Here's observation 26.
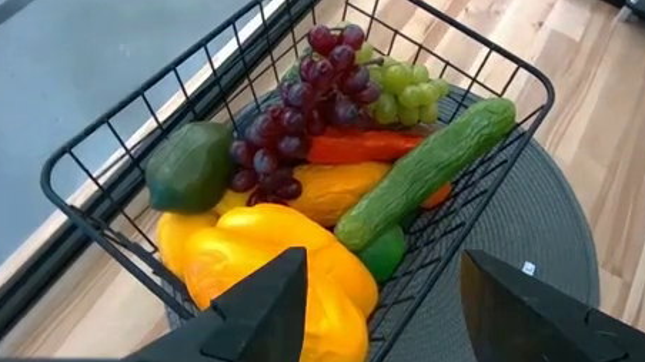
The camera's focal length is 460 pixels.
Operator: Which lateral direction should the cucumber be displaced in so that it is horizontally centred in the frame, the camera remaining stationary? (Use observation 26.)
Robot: Left.
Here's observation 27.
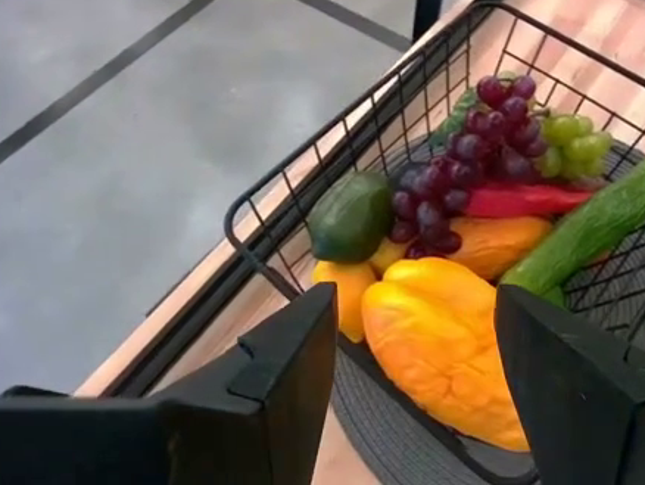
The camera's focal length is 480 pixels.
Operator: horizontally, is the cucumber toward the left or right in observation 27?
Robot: Right.
